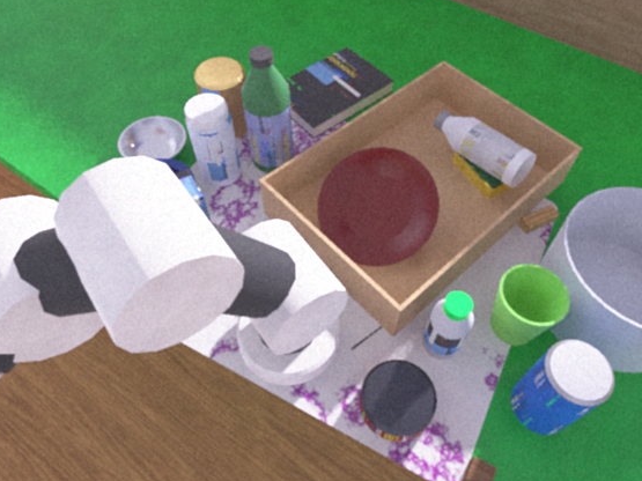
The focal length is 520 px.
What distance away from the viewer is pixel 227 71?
76.3cm

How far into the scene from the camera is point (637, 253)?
70.8 cm

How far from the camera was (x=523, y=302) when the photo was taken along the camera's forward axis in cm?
65.2

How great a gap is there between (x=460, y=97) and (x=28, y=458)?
4.778ft

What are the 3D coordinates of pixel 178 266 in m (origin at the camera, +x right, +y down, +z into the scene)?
(-0.086, 0.015, 0.315)

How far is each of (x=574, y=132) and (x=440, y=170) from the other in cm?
25.3

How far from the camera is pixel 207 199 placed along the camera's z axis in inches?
30.31

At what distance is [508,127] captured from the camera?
80.0cm

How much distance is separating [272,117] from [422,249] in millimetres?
276

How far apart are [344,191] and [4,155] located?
540 mm

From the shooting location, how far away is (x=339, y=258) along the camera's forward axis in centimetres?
63.4

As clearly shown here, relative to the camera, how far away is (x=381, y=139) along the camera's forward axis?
83.2 cm

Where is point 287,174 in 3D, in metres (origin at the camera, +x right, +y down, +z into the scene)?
(-0.047, -0.094, 0.721)

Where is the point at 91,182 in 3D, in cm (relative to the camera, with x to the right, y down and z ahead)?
(-15.3, -3.9, 34.8)

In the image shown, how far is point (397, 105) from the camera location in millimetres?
810

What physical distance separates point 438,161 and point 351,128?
0.507 ft

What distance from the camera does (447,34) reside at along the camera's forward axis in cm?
99.2
